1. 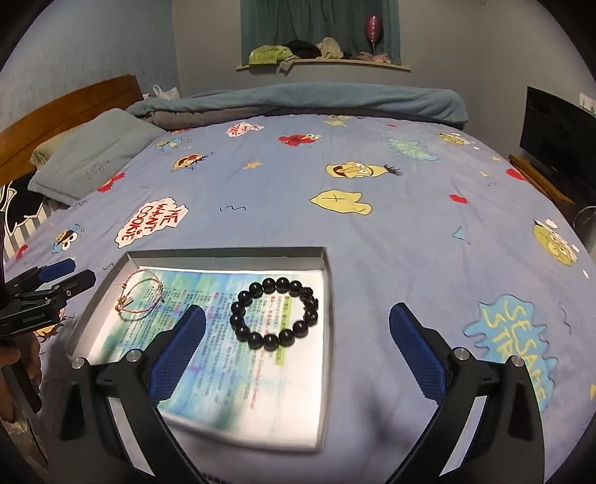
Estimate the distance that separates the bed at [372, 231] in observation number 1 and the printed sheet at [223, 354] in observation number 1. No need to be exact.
9 inches

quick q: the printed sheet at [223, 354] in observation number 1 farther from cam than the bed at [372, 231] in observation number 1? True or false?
False

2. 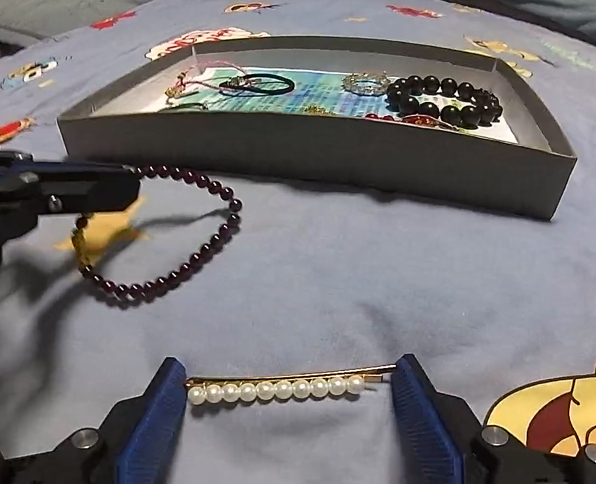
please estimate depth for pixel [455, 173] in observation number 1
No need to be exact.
17 inches

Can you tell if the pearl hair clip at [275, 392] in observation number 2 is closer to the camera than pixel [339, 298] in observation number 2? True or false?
True

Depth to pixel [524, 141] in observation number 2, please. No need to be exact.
8 inches

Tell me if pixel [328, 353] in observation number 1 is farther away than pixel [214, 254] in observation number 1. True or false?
False

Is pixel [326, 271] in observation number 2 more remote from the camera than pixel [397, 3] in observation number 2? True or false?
False

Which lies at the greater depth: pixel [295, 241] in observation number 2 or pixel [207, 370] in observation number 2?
Pixel [295, 241] in observation number 2

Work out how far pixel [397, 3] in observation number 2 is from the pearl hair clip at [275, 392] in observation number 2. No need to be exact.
36 inches

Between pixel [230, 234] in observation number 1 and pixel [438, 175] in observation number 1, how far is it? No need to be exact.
17 inches

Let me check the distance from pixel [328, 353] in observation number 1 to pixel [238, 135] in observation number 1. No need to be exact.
31 inches

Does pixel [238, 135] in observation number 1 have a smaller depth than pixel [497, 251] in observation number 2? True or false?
False

